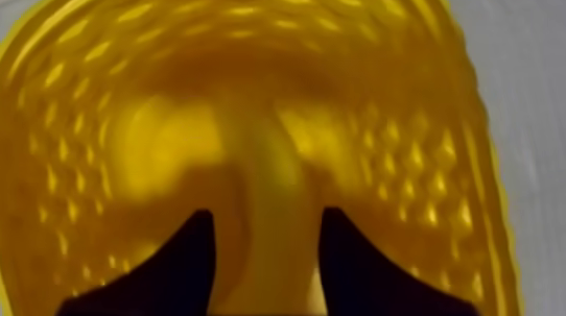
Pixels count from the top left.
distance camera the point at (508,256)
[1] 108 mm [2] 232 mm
2
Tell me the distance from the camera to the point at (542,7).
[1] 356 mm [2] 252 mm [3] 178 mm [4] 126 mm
2
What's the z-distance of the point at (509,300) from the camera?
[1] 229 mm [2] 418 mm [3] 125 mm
1
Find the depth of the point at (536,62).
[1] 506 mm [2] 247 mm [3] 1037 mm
2
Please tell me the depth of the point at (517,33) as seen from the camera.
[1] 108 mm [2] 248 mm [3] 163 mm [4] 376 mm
2
